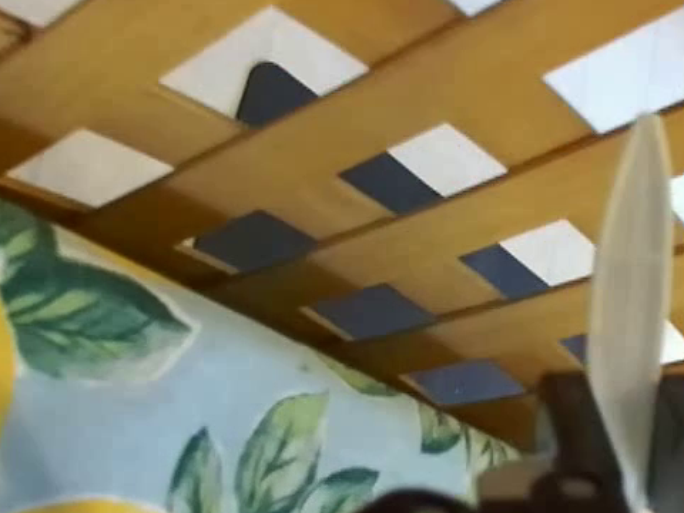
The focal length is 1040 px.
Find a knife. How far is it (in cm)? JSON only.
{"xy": [636, 267], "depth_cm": 16.1}
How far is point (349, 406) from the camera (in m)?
0.29
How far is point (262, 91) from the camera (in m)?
0.24
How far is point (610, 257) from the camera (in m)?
0.16
